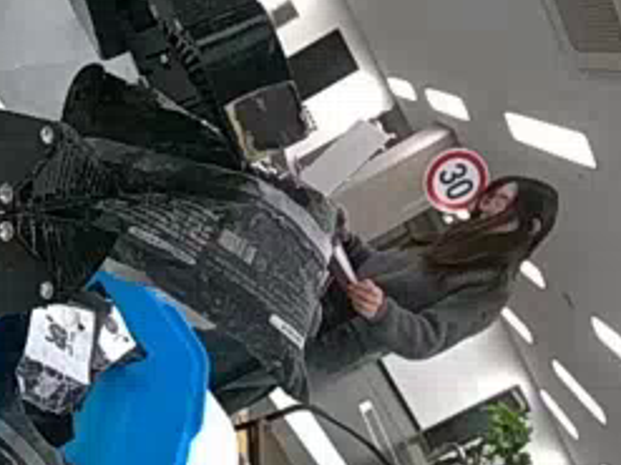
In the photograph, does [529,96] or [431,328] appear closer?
[431,328]

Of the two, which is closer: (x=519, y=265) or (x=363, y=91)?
(x=519, y=265)

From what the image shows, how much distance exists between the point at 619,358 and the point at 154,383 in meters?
5.766

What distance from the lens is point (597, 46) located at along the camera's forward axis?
320.3cm

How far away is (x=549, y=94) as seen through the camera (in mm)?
4022

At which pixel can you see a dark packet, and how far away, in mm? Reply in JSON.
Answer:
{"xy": [21, 443], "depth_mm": 314}

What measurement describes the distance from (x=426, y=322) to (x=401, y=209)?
4.277 m

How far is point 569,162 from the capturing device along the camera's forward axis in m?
4.273

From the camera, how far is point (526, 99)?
4398mm

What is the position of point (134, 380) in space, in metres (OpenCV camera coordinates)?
(-0.176, 0.148, 0.541)

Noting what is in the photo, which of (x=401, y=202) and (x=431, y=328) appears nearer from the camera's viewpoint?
(x=431, y=328)

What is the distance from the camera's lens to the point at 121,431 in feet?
1.614

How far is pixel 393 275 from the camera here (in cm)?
160.0

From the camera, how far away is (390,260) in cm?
166.5

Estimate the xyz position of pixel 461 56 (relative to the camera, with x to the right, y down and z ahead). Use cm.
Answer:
(139.0, -163.5, 504.9)

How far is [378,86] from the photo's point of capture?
7.752m

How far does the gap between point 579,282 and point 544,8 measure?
9.419ft

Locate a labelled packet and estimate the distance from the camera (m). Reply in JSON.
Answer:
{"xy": [59, 350], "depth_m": 0.378}

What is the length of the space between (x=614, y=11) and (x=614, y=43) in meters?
0.204
